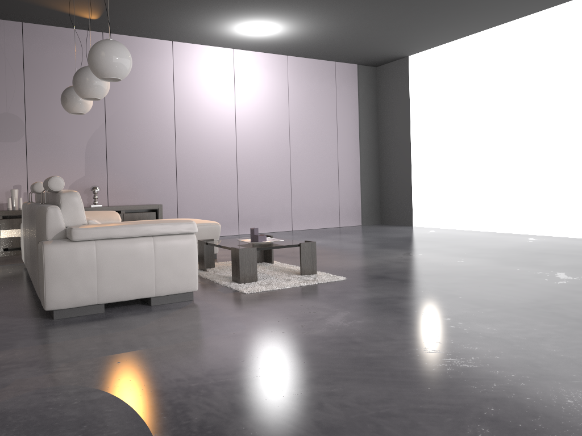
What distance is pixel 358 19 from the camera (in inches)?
268

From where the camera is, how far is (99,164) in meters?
7.05

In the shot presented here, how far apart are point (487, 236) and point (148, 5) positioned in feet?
17.5

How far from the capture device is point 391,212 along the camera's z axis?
935 cm

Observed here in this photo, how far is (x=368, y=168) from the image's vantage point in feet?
31.1

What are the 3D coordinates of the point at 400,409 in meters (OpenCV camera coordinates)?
(0.36, 0.70, 1.64)

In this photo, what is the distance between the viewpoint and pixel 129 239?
10.3 ft

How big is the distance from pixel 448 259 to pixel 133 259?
307 cm

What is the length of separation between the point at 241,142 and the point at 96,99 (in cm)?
377

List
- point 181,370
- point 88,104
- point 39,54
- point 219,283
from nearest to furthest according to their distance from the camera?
1. point 181,370
2. point 219,283
3. point 88,104
4. point 39,54

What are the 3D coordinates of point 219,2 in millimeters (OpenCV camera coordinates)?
(-868, -2304, 6079)

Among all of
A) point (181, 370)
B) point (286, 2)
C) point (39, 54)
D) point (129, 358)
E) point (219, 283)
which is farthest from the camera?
point (39, 54)

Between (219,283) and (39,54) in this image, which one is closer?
(219,283)

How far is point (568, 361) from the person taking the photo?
2031mm

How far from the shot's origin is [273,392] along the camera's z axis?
1801 millimetres

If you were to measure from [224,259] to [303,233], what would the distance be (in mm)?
2986

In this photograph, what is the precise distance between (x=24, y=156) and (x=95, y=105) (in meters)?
1.15

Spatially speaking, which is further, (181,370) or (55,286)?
(55,286)

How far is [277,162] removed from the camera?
8481 millimetres

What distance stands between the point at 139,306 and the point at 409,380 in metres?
1.95

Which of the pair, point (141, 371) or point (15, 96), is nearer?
point (141, 371)

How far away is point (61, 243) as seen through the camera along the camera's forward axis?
296cm

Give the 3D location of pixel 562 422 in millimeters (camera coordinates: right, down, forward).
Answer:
(820, 692, 1521)
